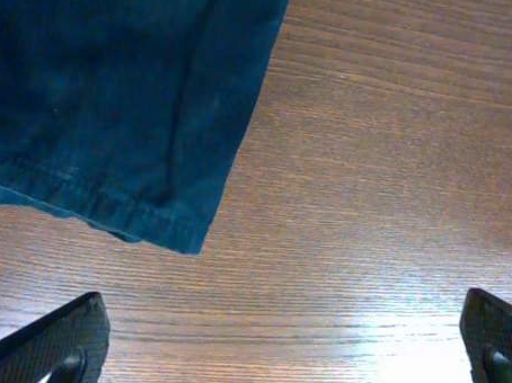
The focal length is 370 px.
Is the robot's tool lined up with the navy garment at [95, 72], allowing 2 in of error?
nope

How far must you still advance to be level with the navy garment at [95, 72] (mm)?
65

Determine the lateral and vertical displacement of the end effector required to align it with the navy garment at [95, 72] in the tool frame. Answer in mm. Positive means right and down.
(-69, -50)

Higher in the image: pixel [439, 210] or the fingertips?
pixel [439, 210]

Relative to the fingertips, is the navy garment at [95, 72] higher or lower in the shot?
higher

